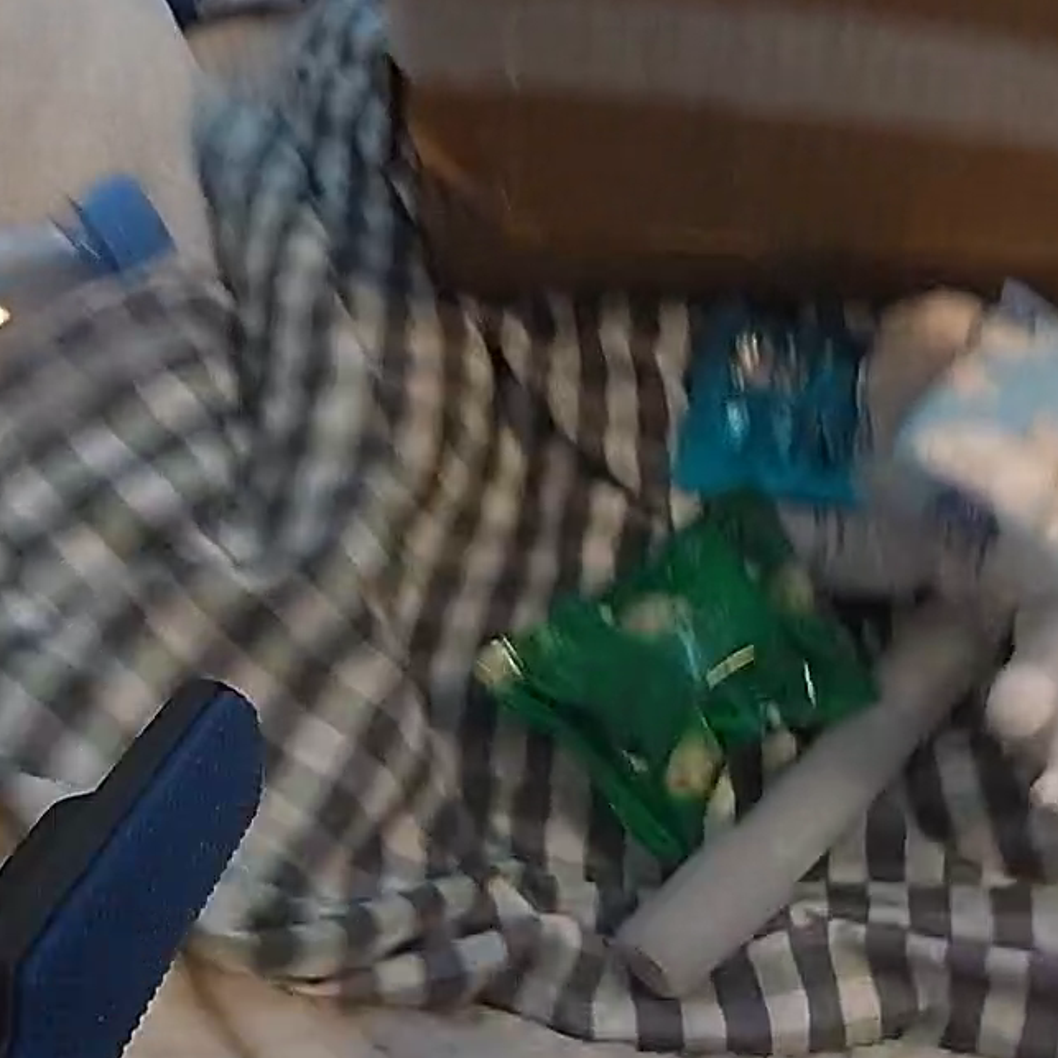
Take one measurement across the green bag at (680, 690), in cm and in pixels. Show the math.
True size: about 7.0 cm
Endpoints: (576, 760), (817, 599)
Apparent size = sqrt((817 - 576)^2 + (760 - 599)^2) = 290 px
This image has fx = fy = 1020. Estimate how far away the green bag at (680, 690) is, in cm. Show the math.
Depth = focal length * true size / apparent size = 1020 * 7.0 / 290 = 24.6 cm
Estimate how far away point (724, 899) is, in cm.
20.1
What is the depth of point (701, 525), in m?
0.258
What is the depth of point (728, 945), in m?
0.195
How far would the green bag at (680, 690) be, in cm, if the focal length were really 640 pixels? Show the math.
Depth = focal length * true size / apparent size = 640 * 7.0 / 290 = 15.4 cm
